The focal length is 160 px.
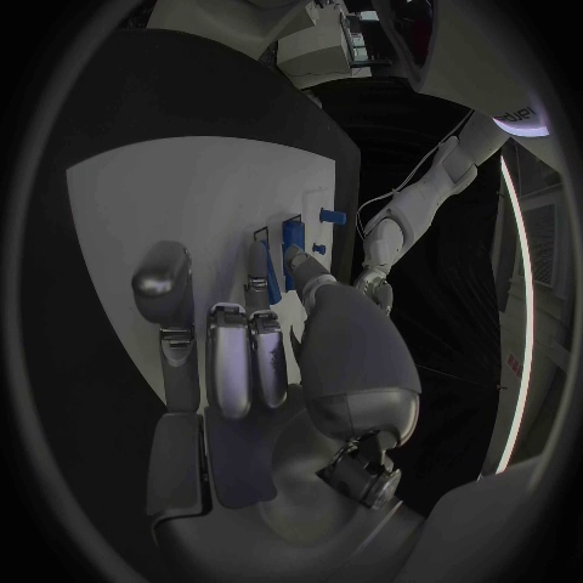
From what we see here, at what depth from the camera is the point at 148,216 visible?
0.235 feet

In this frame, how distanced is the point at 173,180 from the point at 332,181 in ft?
1.009

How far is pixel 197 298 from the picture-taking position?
11.3cm

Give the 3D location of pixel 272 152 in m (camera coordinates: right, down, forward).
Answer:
(-0.015, -0.117, 0.149)

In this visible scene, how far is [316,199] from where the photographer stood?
244 millimetres

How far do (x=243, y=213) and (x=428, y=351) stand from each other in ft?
3.832

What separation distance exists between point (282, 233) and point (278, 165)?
0.208 feet

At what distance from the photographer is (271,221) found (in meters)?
0.170

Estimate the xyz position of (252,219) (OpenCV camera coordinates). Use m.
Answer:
(-0.033, -0.054, 0.146)

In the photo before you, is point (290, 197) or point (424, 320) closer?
point (290, 197)

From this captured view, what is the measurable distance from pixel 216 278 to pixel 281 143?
13.9cm

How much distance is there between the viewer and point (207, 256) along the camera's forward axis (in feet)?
0.373

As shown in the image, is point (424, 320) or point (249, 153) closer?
point (249, 153)

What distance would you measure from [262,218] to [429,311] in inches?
41.33

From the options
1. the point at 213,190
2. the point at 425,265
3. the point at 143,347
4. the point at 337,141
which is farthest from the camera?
the point at 425,265

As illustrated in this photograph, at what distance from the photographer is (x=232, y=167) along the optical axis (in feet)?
0.376

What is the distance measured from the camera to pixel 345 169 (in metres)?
0.387

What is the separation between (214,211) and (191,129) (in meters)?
0.052

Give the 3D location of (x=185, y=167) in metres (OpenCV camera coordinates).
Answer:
(-0.067, -0.065, 0.083)

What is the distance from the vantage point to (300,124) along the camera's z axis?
0.180 meters

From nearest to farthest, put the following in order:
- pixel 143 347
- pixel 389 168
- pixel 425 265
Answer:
pixel 143 347
pixel 425 265
pixel 389 168

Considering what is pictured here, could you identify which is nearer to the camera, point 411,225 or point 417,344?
point 411,225

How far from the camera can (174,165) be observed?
77 millimetres
